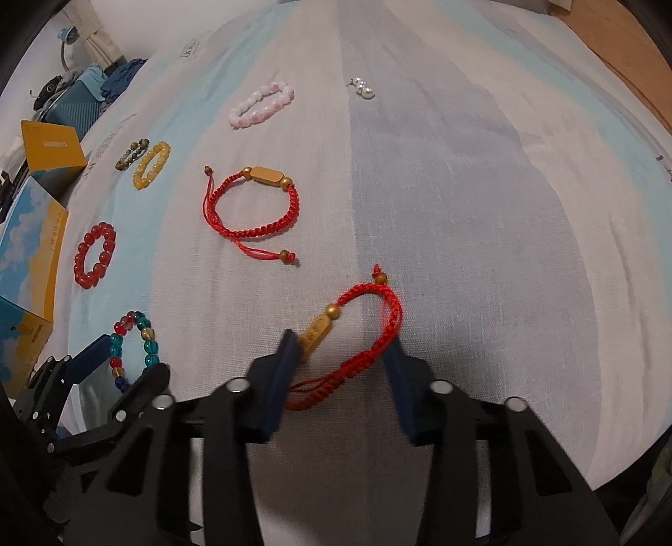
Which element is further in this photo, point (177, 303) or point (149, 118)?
point (149, 118)

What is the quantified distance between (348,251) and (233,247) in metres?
0.069

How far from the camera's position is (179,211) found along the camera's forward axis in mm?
167

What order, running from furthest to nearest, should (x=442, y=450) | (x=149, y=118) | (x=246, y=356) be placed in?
(x=149, y=118) → (x=246, y=356) → (x=442, y=450)

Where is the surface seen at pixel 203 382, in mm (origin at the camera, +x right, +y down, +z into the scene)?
(-77, 60, 118)

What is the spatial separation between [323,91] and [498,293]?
23.5cm

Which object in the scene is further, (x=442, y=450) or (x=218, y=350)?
(x=218, y=350)

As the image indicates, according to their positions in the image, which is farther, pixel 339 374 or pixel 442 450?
pixel 339 374

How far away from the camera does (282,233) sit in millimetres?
143

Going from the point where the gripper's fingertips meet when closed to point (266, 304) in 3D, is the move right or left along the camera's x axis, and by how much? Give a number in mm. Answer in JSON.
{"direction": "left", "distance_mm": 41}

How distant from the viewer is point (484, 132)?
0.533ft

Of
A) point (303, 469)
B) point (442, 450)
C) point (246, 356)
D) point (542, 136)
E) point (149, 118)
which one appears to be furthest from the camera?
point (149, 118)

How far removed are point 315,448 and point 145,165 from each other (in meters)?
0.315

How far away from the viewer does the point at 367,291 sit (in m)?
0.124

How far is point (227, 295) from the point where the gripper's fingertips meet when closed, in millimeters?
70

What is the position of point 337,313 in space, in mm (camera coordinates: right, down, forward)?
(-3, 19, 122)

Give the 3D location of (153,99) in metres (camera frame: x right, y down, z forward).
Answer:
(-0.431, -0.397, 0.365)

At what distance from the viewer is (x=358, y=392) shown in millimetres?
109

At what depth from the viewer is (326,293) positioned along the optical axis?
0.128 m

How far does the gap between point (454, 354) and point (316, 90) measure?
0.258m

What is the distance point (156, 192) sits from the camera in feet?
0.610

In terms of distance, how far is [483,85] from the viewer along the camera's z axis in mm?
196

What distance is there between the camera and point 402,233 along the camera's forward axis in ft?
0.445

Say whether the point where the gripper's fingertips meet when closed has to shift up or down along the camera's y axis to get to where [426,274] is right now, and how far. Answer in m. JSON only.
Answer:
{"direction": "up", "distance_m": 0.036}

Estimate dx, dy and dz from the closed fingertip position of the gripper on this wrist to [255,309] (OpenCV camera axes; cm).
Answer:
(-4.7, -1.8, 0.0)

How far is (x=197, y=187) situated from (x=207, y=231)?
2.03 inches

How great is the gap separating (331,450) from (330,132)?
20.4 cm
